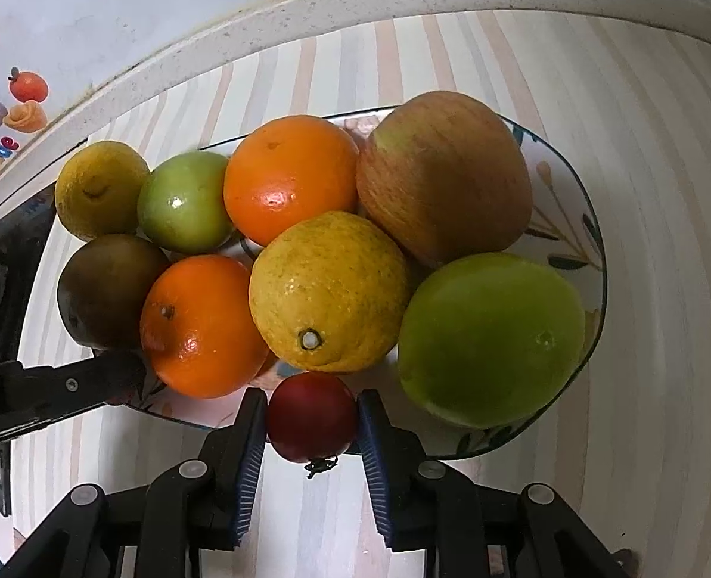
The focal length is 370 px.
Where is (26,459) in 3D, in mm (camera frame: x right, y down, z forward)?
(-303, 159, 211)

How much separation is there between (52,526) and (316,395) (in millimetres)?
84

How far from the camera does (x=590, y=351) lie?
4.34 inches

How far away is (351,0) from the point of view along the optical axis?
0.23 meters

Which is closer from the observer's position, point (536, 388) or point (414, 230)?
point (536, 388)

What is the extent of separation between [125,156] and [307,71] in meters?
0.15

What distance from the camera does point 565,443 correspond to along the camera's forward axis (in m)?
0.13

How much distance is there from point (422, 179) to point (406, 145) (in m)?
0.01

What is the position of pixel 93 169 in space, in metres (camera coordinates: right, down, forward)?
(-0.138, -0.067, 0.154)

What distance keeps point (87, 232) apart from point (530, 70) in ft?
0.94

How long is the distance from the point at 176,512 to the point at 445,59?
27.1cm

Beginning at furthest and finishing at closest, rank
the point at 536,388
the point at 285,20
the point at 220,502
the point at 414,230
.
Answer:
the point at 285,20, the point at 414,230, the point at 536,388, the point at 220,502

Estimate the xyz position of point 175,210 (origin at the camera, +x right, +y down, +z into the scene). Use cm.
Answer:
(-8.5, -3.9, 15.8)

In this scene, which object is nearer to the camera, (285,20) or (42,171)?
(285,20)

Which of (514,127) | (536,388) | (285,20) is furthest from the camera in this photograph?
(285,20)

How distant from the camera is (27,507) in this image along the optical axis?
0.637 feet

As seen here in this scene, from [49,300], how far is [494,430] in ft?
1.21

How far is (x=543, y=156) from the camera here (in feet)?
0.46

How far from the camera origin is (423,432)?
125mm

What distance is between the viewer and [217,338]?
133mm

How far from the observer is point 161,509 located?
56 mm

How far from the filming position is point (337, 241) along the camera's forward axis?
0.12m
